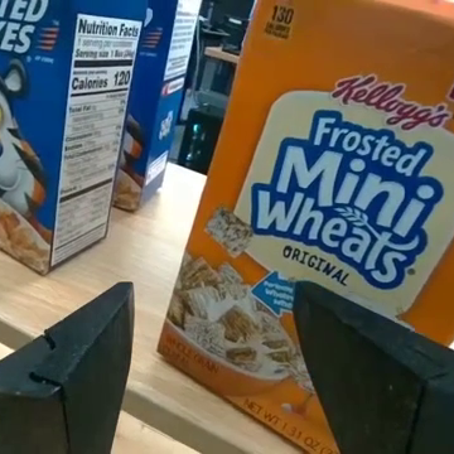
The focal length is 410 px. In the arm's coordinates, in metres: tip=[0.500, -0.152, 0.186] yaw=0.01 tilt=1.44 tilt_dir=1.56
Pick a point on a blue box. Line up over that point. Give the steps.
Blue box: pixel (10, 139)
Going straight down, the gripper lands at: (187, 411)
Offset right in the picture ≈ -0.078 m
Offset up in the picture ≈ 0.061 m
Picture right, in the arm's axes = (cos(yaw), sin(yaw)) = (cos(0.01), sin(0.01)) = (1.000, 0.010)
Picture up, in the arm's axes = (-sin(yaw), cos(yaw)) = (-0.010, 1.000)
Move = offset right · picture right + offset up · picture up = -0.078 · (1.000, 0.010) + 0.061 · (-0.010, 1.000) = (-0.079, 0.060) m
New position = tip + move = (0.500, -0.152) + (-0.079, 0.060) = (0.421, -0.092) m
Length of the move = √((-0.079)² + 0.060²) = 0.099 m
Lined up already (within 0.02 m)? 0.099 ≥ 0.02, so no
